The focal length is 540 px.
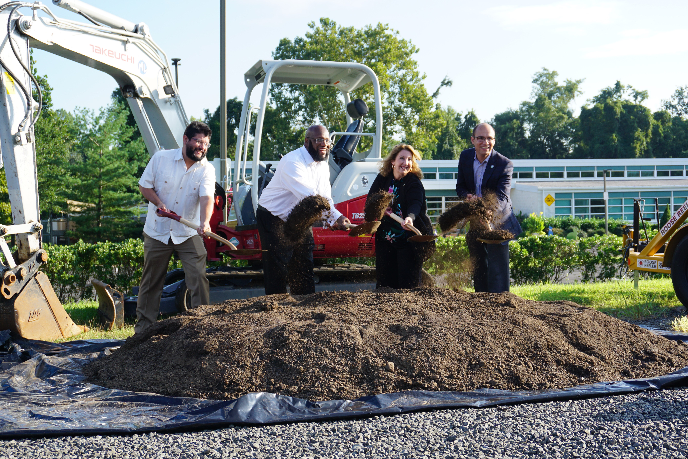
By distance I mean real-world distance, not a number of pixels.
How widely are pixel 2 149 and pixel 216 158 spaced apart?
251 centimetres

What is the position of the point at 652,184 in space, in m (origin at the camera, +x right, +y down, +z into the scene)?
(18.99, -2.74, 33.09)

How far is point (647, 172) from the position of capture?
1522 inches

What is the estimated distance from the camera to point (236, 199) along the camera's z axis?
6.78 m

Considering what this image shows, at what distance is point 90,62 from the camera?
6.12 m

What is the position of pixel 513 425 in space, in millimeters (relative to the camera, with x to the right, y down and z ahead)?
(861, 994, 2729)

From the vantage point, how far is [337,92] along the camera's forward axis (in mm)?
22125

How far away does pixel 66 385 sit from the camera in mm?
3588

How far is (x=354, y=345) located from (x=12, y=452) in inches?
76.4

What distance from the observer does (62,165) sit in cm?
1903

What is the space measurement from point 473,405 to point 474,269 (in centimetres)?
263

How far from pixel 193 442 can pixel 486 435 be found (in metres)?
1.42

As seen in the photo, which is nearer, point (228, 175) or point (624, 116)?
point (228, 175)

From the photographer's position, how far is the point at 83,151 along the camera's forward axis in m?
20.6

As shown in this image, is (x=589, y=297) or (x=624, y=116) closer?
(x=589, y=297)

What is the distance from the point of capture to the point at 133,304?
6.51 m

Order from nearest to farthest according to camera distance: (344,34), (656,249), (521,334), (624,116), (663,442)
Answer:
(663,442)
(521,334)
(656,249)
(344,34)
(624,116)

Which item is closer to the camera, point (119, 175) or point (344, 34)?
point (119, 175)

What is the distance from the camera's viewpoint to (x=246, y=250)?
5.42 m

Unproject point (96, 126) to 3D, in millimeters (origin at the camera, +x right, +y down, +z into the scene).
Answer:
(-9447, -3943, 20547)

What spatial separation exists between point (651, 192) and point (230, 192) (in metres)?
32.9

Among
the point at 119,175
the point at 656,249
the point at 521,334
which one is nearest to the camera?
the point at 521,334

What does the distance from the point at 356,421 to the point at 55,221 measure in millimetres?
28734
